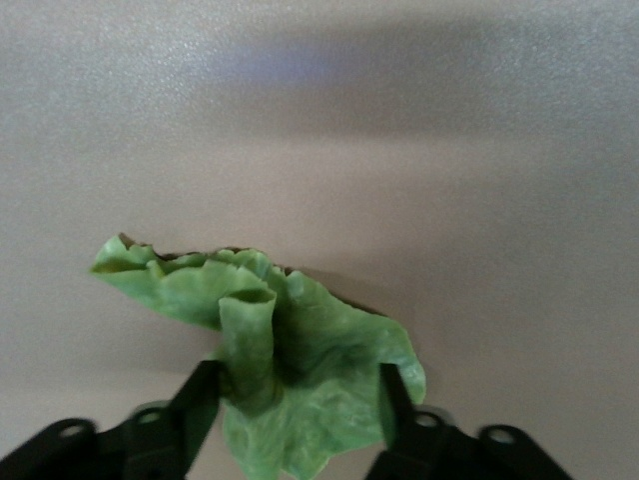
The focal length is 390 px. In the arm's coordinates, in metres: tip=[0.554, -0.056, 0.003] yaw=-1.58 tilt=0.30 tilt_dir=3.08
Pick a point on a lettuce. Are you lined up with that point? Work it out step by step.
Lettuce: pixel (301, 352)
Spot straight below the gripper: (298, 390)
Gap right in the image ≈ 0.002 m
Gap up in the image ≈ 0.024 m
Image right, in the arm's axes = (cos(yaw), sin(yaw)) = (cos(-1.58), sin(-1.58)) = (-0.009, -1.000)
Image up, in the arm's axes = (-sin(yaw), cos(yaw)) = (1.000, -0.009)
Move = gap right × image right + gap up × image up = 0.002 × (-0.009, -1.000) + 0.024 × (1.000, -0.009) = (0.024, -0.002) m
Target = tip + move = (0.554, -0.056) + (0.024, -0.002) = (0.578, -0.058) m
Length of the move = √(0.024² + (-0.002)²) = 0.024 m
Lined up (within 0.02 m)? 0.024 ≥ 0.02, so no
